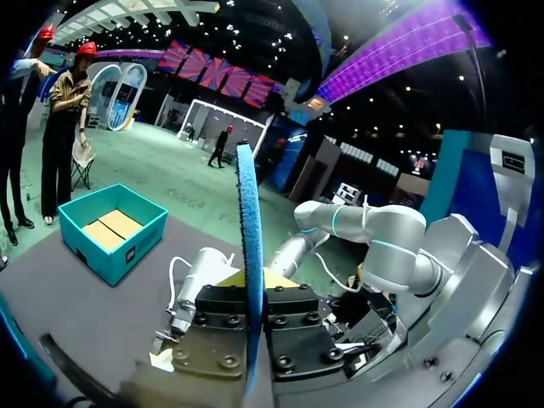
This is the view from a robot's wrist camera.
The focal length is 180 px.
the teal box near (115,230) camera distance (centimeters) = 54.4
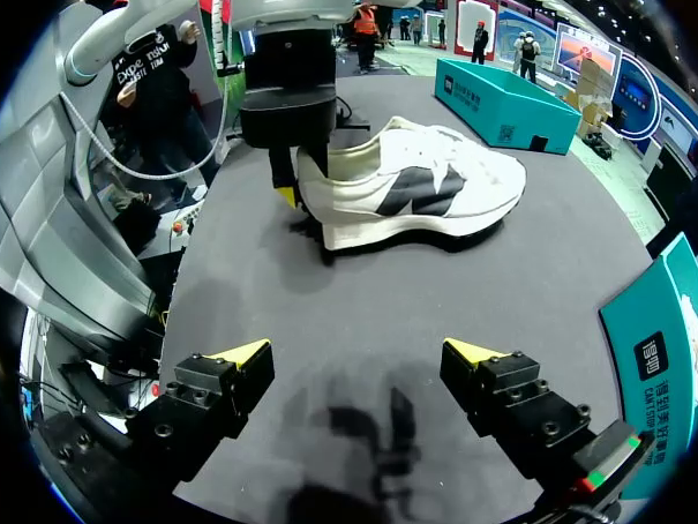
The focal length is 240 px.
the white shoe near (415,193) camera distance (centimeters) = 24.8
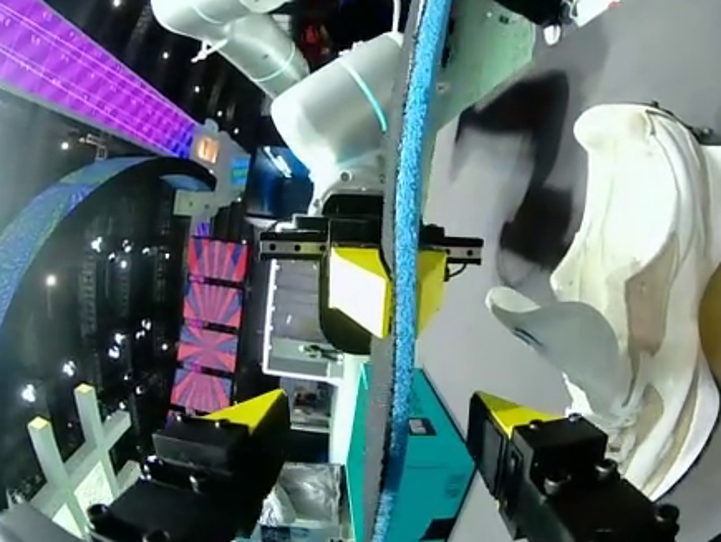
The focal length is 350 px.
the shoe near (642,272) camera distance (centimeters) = 12.3
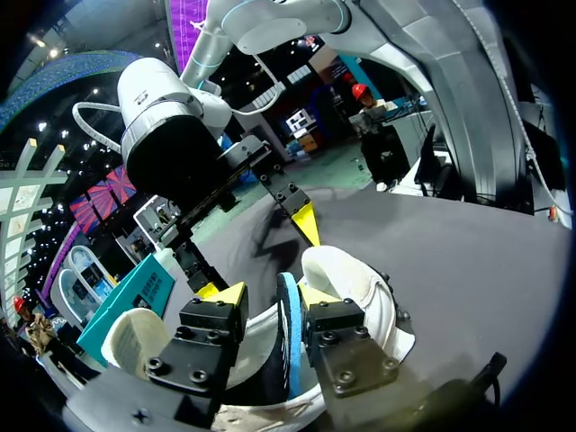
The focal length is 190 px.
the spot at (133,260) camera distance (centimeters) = 415.1
